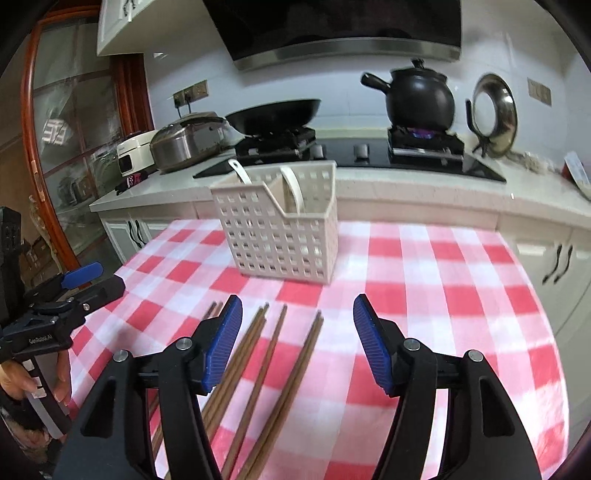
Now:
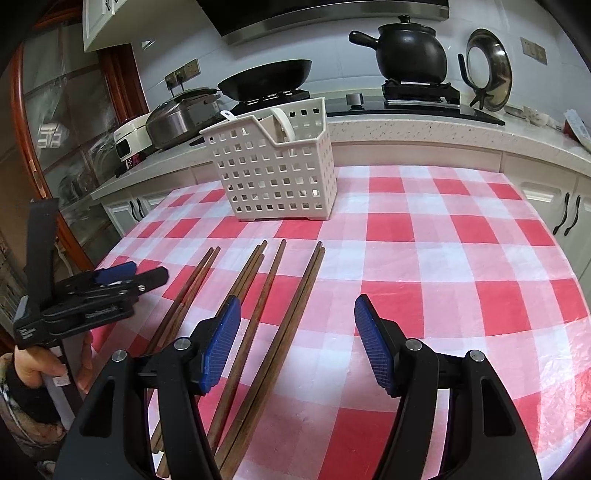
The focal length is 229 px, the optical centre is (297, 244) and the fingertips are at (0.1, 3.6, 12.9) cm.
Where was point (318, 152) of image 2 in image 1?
[325, 227]
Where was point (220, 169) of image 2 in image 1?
[226, 226]
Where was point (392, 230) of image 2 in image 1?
[387, 301]
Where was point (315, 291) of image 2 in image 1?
[313, 362]
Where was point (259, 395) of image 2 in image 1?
[264, 447]
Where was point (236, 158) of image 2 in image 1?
[243, 220]
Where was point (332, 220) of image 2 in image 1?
[332, 287]
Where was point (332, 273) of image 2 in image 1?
[330, 344]
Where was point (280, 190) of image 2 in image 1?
[284, 255]
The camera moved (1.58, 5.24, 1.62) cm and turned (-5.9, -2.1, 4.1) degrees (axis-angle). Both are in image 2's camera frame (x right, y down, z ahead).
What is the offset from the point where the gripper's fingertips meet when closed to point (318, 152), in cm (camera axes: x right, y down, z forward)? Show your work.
Match in image 1: (325, 227)
Lens distortion: too large to triangulate
Depth by eye: about 23.3 cm
Right of the camera: about 2.3 cm
Down from the camera: about -10.0 cm
Offset = (right, down, depth) - fingertips = (2.3, -10.0, 23.3) - (0.1, 3.6, 12.9) = (2.2, -13.6, 10.4) cm
Would the fingertips close on that exact spot? no
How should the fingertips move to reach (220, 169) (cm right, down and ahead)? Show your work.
Match in image 1: (226, 226)
Lens distortion: too large to triangulate
Depth by eye: about 28.1 cm
Right of the camera: about -10.2 cm
Down from the camera: about -10.0 cm
Offset = (right, down, depth) - fingertips = (-10.2, -10.0, 28.1) - (0.1, 3.6, 12.9) = (-10.3, -13.6, 15.2) cm
Would the fingertips close on that exact spot? no
